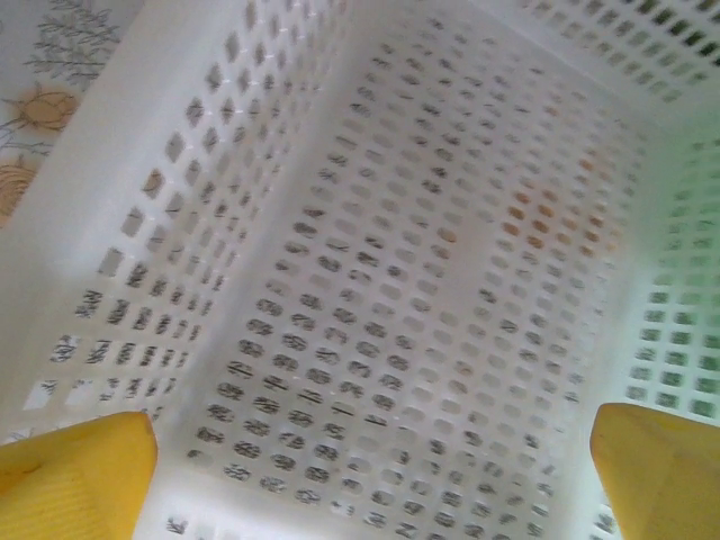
1. would the gripper's fingertips end up beyond the flower-print table cover seen at (59, 44) after going 70 millimetres forward? Answer in JSON.
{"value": false}
2. If the white basket seen at (368, 241) stays put, which way does the flower-print table cover seen at (59, 44) go to reach it, right or left? Answer in JSON.
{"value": "right"}
3. If someone slid the flower-print table cover seen at (59, 44) over to the white basket seen at (368, 241), would it travel up or down in the frame? Answer in JSON.
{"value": "down"}
